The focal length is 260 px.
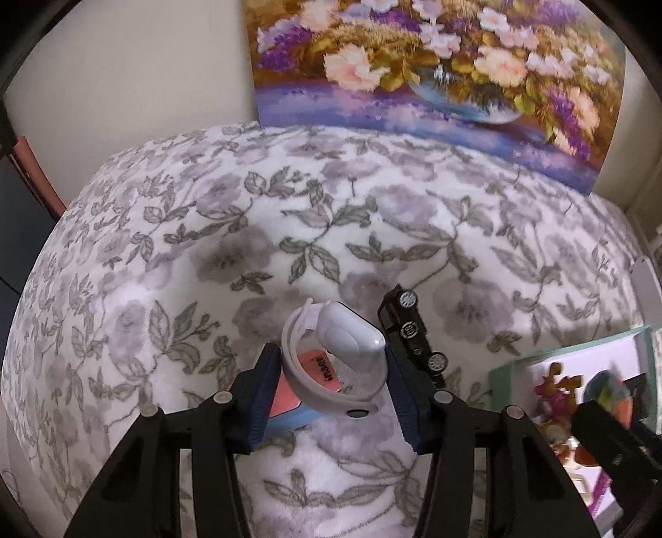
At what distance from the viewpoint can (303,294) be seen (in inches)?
7.78

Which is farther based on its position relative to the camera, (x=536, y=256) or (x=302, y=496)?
(x=536, y=256)

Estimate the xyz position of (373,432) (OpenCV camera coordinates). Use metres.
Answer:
(0.028, 0.097, 0.145)

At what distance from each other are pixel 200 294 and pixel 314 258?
10.6 cm

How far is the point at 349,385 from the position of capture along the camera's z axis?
162mm

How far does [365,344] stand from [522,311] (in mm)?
162

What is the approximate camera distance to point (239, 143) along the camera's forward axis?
32.5 centimetres

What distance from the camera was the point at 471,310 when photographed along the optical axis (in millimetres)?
182

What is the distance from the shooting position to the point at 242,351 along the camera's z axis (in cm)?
17.7

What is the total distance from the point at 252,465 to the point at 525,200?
0.395m

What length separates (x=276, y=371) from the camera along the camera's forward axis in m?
0.111

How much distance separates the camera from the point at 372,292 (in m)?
0.195

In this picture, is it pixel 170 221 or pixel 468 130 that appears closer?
pixel 170 221

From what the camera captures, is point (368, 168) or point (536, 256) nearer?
point (536, 256)

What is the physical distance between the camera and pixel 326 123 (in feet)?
1.071

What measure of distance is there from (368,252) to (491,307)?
0.116 m

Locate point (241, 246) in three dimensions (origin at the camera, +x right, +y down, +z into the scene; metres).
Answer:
(-0.078, -0.034, 0.213)

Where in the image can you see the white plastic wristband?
(331, 360)
